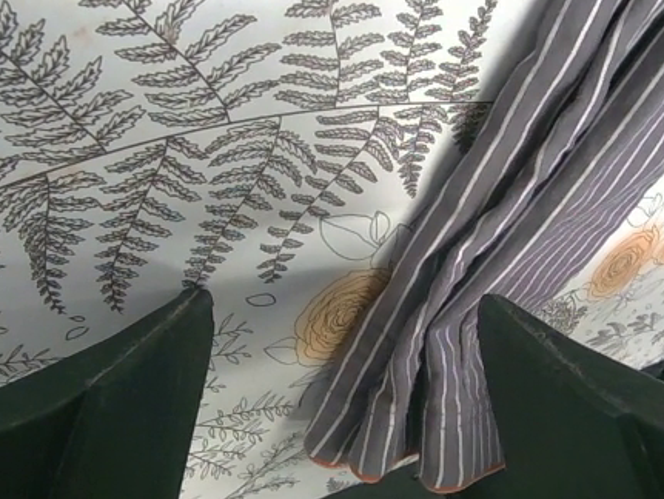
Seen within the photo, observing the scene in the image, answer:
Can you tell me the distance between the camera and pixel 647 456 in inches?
2.53

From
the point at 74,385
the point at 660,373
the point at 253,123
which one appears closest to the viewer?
the point at 74,385

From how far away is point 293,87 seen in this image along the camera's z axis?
0.411ft

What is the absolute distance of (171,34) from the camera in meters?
0.107

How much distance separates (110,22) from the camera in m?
0.100

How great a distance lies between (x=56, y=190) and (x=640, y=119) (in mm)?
147

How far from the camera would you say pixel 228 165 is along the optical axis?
0.130 meters

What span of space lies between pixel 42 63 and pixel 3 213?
0.099 ft

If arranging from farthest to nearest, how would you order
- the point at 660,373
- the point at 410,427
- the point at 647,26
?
the point at 660,373
the point at 410,427
the point at 647,26

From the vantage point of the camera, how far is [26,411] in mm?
77

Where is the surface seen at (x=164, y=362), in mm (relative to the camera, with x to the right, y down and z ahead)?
(-31, 21, 113)

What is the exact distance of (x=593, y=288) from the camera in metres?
0.267

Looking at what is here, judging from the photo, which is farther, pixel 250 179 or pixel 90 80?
pixel 250 179

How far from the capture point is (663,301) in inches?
12.76

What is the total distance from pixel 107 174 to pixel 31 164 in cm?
1.4

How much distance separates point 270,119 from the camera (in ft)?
0.420

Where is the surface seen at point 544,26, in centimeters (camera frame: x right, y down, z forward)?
(5.3, -5.5, 14.6)

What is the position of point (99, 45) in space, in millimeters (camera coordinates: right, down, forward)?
(-39, -35, 102)

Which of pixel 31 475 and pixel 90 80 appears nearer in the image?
pixel 31 475

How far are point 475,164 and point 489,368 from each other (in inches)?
2.20

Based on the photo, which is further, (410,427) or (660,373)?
(660,373)

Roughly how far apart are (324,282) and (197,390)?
1.92 inches
